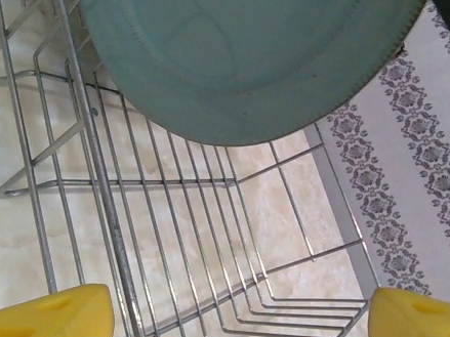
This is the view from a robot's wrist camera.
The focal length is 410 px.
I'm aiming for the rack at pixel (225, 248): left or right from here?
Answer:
Left, no doubt.
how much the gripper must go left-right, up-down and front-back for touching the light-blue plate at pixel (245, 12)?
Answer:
2 mm right, 46 mm up and 172 mm forward in the gripper frame.
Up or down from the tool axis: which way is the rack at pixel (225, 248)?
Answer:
In the gripper's own frame, the vertical direction toward the rack at pixel (225, 248) is down.
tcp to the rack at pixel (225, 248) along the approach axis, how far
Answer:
The rack at pixel (225, 248) is 278 mm ahead.
